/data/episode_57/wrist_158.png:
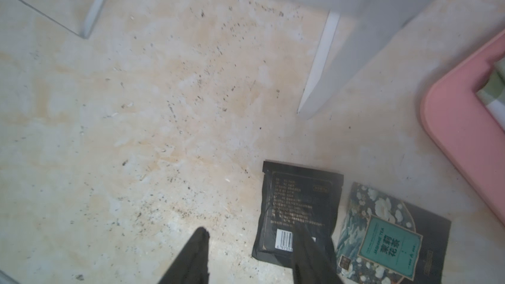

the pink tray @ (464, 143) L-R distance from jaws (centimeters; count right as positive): 19.3
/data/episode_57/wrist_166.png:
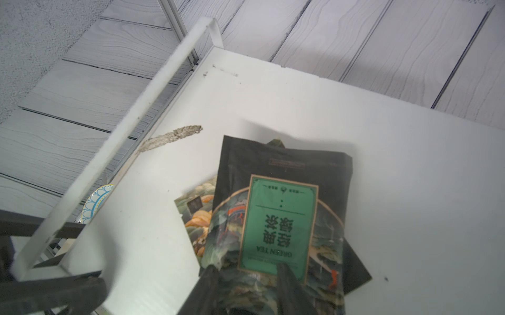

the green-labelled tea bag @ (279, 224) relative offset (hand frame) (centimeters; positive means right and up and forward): 1.5, 2.1, 0.9
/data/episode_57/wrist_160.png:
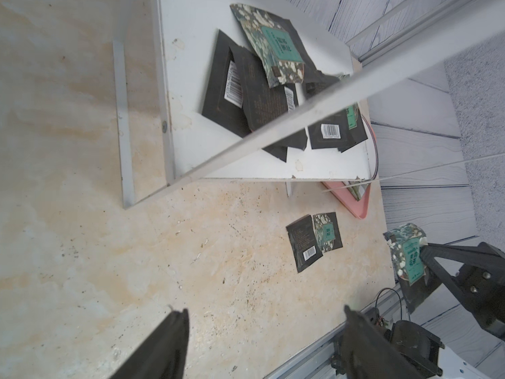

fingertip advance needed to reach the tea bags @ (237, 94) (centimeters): 13.4
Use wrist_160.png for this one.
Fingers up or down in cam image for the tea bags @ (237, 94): up
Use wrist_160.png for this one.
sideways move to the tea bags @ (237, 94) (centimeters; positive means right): -1.6
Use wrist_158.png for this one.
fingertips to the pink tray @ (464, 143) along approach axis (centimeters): 9.2
